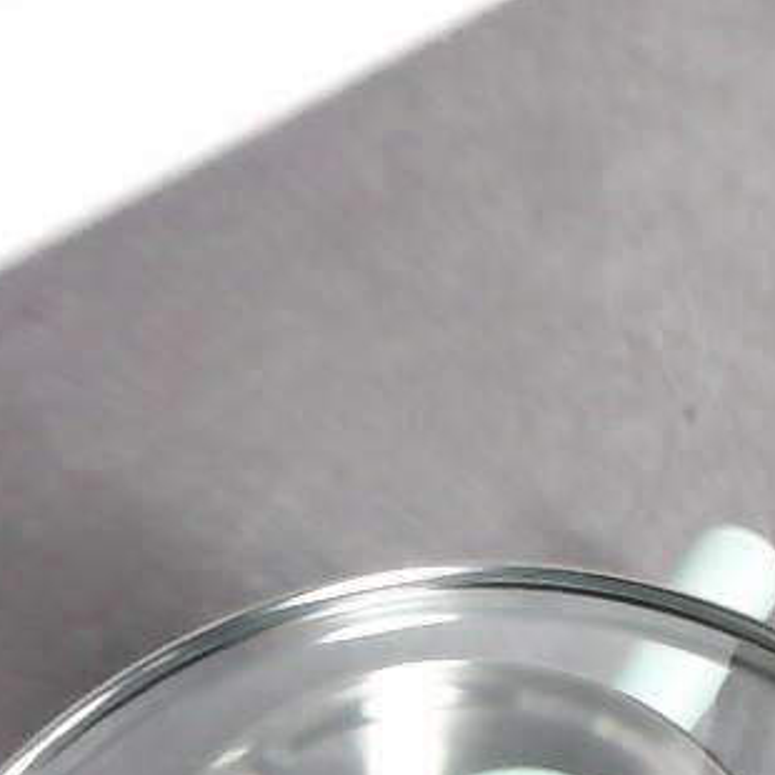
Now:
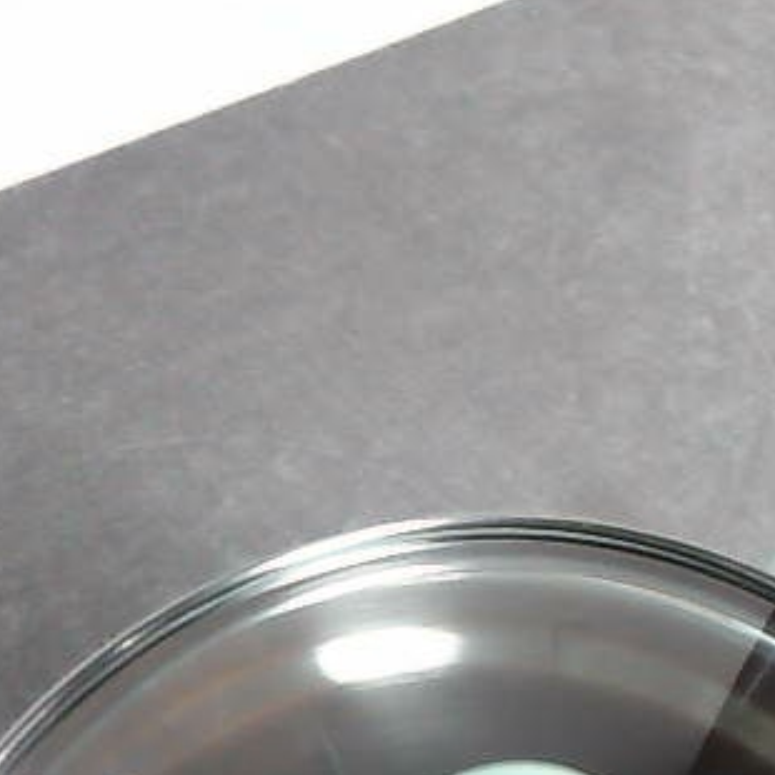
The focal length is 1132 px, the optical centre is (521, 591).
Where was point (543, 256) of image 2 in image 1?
[486, 291]
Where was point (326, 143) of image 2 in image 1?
[294, 190]
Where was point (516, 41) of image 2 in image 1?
[454, 72]
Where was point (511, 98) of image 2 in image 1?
[452, 134]
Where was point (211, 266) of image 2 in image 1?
[207, 317]
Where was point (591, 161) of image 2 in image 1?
[524, 194]
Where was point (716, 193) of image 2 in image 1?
[632, 221]
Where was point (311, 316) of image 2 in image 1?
[295, 359]
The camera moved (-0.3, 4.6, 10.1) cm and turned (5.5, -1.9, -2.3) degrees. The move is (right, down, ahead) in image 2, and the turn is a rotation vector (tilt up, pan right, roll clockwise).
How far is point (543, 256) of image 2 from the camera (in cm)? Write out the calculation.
Match in image 1: (486, 291)
Lens distortion: small
Corrected for the turn = (486, 291) rotated by (-5.5, 1.9, 2.3) degrees = (534, 404)
Disparity in y = 404 − 256 = 148 px
Pixels from centre = 404 − 591 = -187 px
Depth = (focal length × move down − pixels from centre × move ahead) ÷ disparity = (1132 × 4.6 − (-187) × 10.1) ÷ 148 = (5207.2 − (-1888.7)) ÷ 148 = 7095.9 ÷ 148 = 47.9 cm
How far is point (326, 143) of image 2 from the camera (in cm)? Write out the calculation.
Match in image 1: (294, 190)
Lens distortion: small
Corrected for the turn = (294, 190) rotated by (-5.5, 1.9, 2.3) degrees = (352, 303)
Disparity in y = 303 − 143 = 160 px
Pixels from centre = 303 − 591 = -288 px
Depth = (focal length × move down − pixels from centre × move ahead) ÷ disparity = (1132 × 4.6 − (-288) × 10.1) ÷ 160 = (5207.2 − (-2908.8)) ÷ 160 = 8116 ÷ 160 = 50.7 cm
